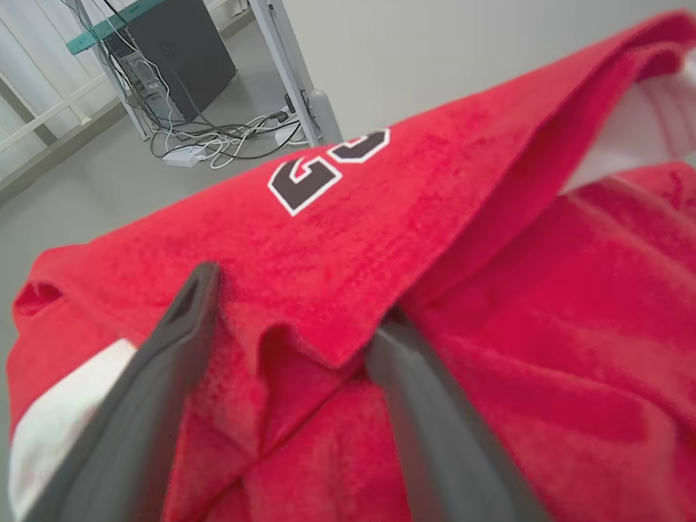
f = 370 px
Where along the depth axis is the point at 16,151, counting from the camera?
It's about 158 cm away.

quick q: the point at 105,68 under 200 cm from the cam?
yep

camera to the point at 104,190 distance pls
Its depth is about 129 cm.

